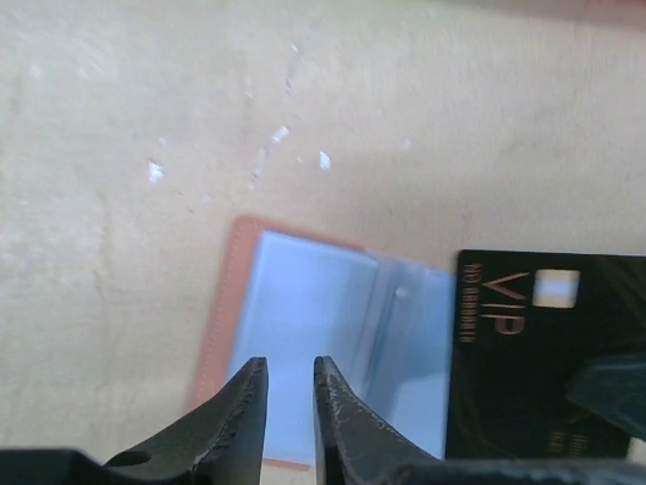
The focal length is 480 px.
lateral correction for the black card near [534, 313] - right
